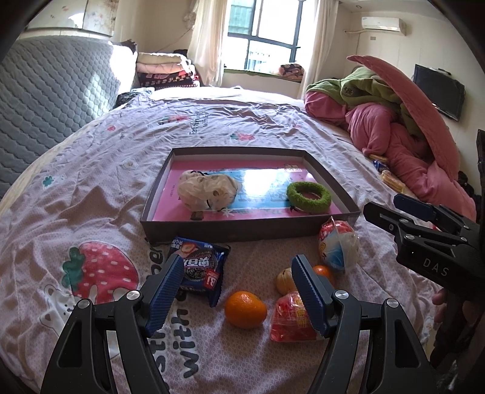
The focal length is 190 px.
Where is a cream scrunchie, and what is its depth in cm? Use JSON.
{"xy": [206, 191], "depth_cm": 22.4}
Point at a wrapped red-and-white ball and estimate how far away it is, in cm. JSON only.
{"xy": [336, 245], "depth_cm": 18.1}
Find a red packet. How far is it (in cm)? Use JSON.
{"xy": [291, 321], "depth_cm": 12.8}
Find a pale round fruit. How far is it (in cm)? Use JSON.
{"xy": [285, 280], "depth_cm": 17.7}
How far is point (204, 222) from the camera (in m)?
0.204
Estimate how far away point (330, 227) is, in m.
0.201
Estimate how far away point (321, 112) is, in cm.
85.9
